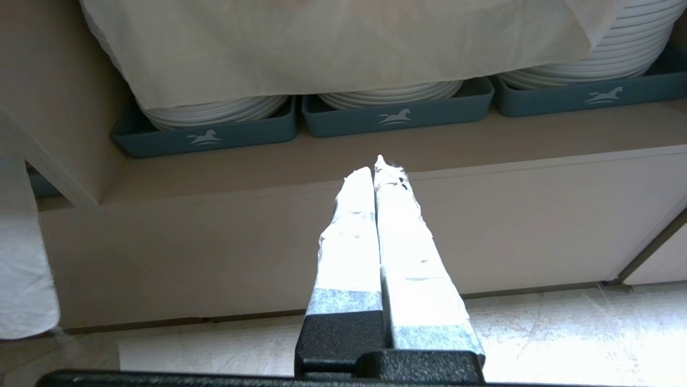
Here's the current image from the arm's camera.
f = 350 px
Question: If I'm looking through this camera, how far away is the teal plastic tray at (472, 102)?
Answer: 44.6 cm

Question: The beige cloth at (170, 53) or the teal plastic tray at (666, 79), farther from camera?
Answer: The teal plastic tray

